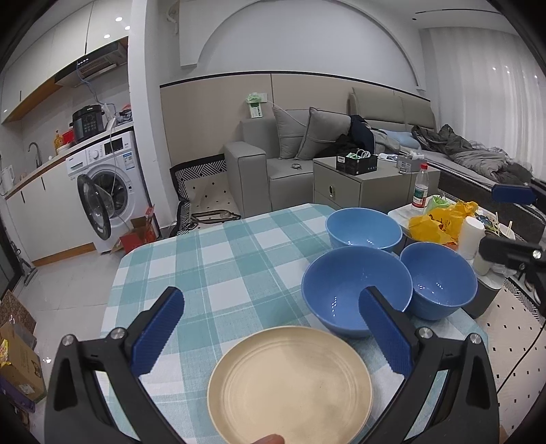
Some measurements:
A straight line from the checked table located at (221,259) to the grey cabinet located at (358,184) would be 25.2 inches long.
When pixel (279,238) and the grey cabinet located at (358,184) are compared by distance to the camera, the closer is pixel (279,238).
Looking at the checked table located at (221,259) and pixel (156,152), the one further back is pixel (156,152).
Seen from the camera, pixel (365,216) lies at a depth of 18.5 inches.
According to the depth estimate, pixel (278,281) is 16.4 inches from the camera.
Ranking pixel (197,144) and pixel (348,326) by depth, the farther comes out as pixel (197,144).
